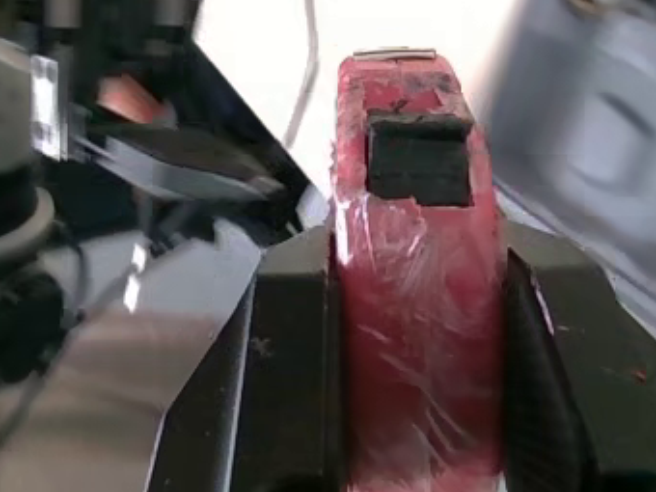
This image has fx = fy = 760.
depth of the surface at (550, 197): 10.8 in
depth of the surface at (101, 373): 28.5 in
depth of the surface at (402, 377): 3.0 in
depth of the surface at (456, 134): 3.1 in
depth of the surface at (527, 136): 11.4 in
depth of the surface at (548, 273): 3.0 in
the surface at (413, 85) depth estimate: 3.8 in
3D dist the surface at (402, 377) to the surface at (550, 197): 8.4 in
